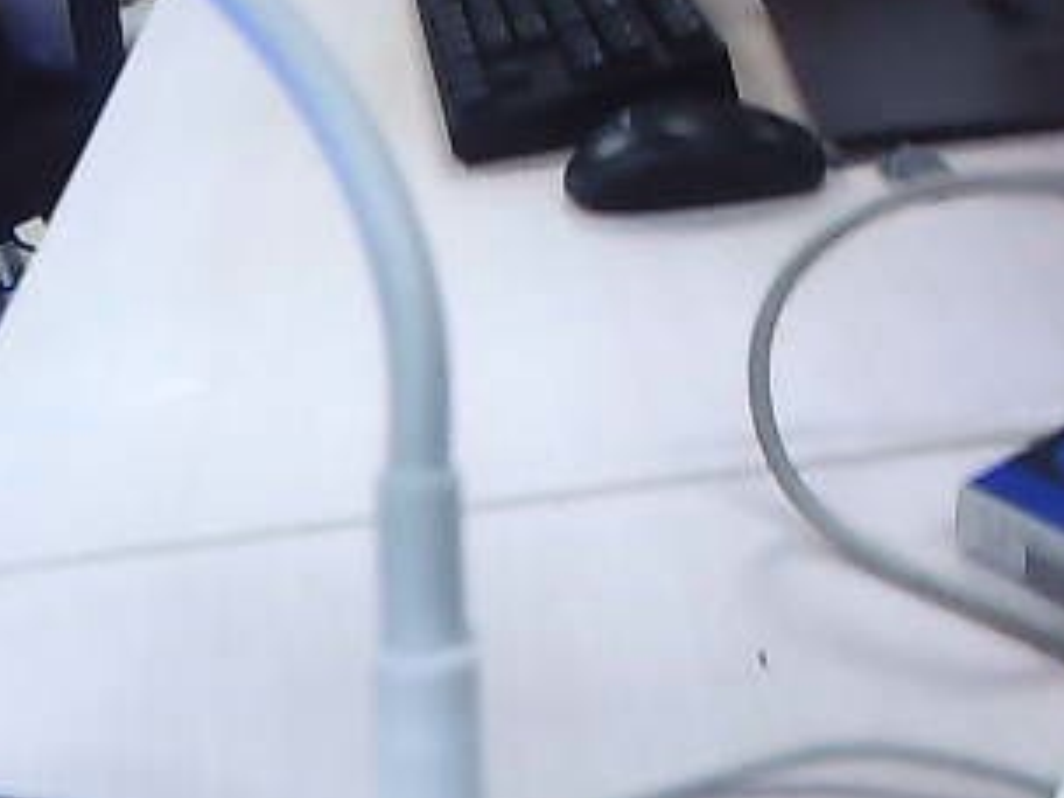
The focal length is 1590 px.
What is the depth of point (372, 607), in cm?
47.8
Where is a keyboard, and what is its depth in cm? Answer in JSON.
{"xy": [554, 12], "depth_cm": 82.3}
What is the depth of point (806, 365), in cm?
56.1
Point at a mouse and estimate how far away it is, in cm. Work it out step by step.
Location: (670, 152)
Edge pixels: (569, 163), (813, 139)
Size in pixels = sqrt((813 - 569)^2 + (163 - 139)^2) = 245 px
Actual size: about 10.4 cm
Distance from the camera = focal length * actual size / size in pixels = 1590 * 10.4 / 245 = 67.5 cm
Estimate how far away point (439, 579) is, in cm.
9.2
